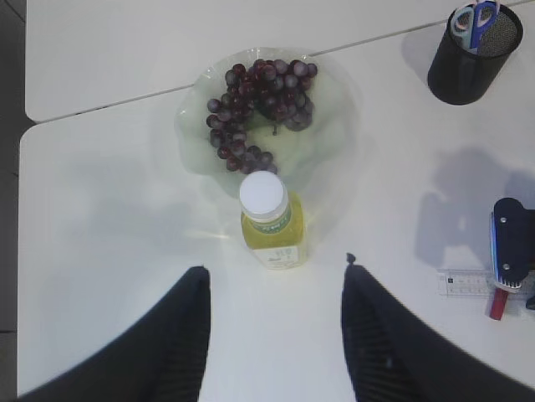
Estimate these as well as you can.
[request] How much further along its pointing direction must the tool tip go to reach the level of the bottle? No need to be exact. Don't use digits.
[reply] two hundred seven millimetres
